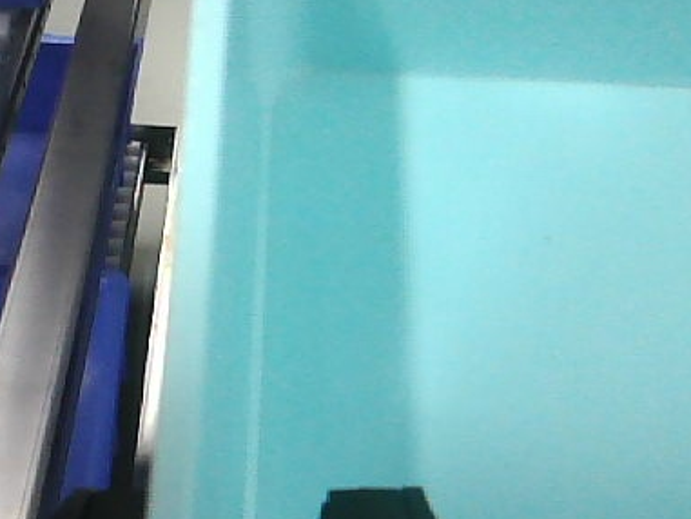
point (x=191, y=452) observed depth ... 10.3 cm
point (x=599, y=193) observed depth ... 22.0 cm
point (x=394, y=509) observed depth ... 10.5 cm
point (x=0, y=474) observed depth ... 34.9 cm
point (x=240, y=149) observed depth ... 15.3 cm
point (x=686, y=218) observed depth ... 22.0 cm
